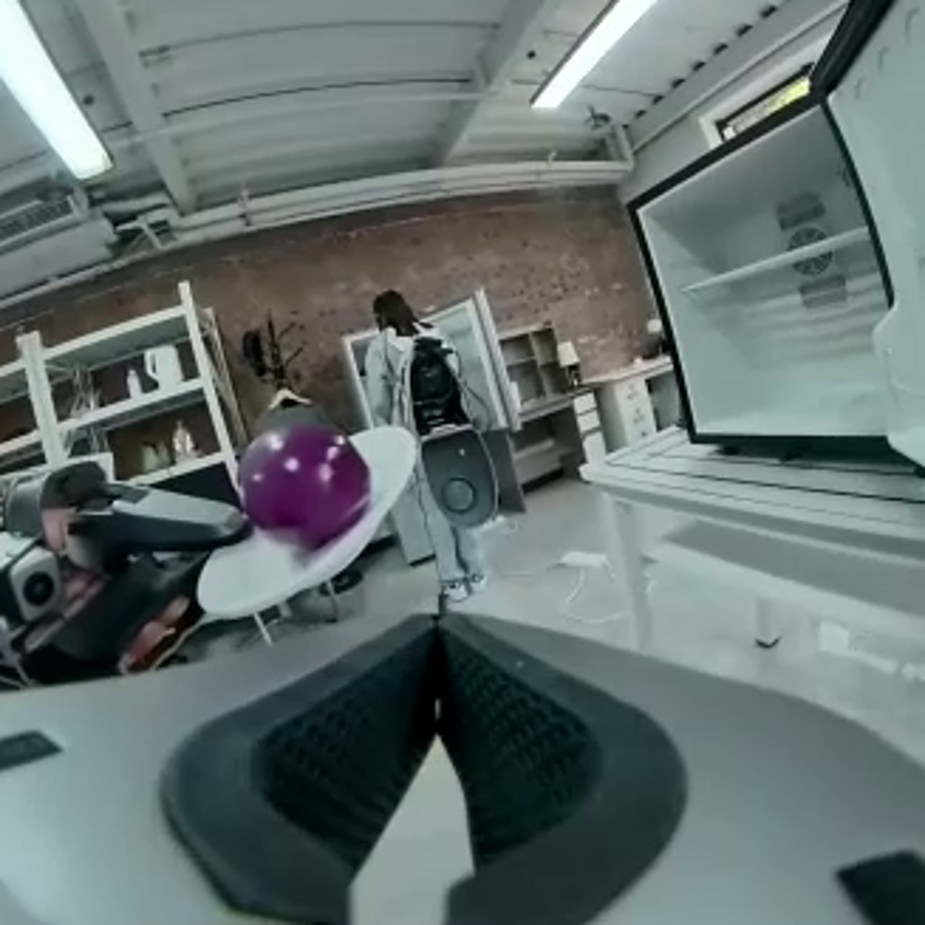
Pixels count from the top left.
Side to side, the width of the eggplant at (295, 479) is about 1.9 inches.
